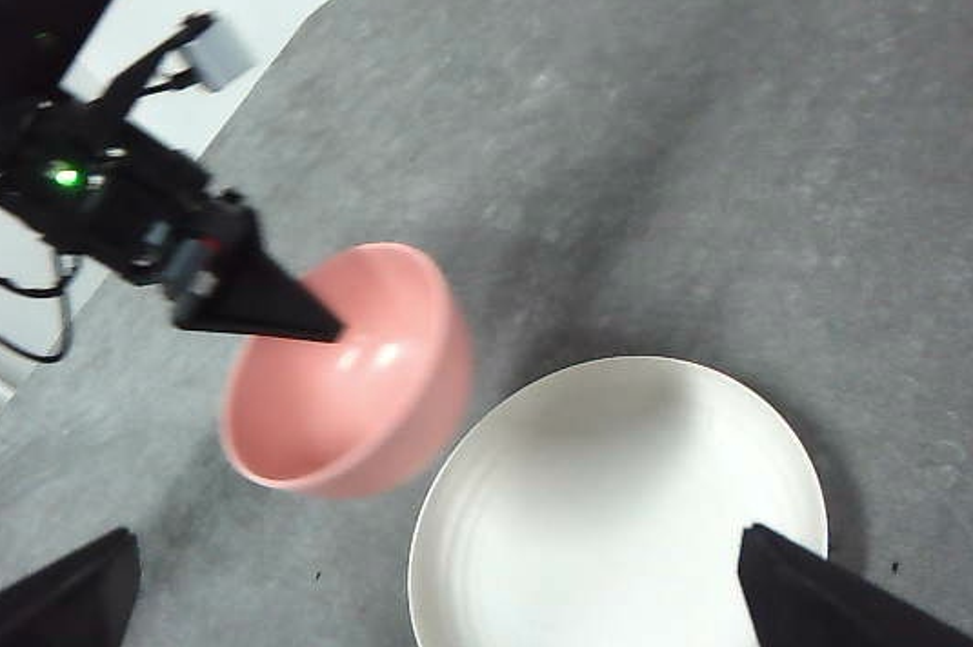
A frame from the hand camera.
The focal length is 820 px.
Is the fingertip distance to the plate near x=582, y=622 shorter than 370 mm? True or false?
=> True.
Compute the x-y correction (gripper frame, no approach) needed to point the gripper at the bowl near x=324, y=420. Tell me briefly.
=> It's 62 mm left and 122 mm down.
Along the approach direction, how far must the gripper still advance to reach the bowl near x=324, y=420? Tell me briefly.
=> 297 mm more.
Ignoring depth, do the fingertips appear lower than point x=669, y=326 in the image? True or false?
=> True.
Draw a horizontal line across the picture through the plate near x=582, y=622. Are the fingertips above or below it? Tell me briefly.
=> The fingertips appear above the plate near x=582, y=622 in the picture.
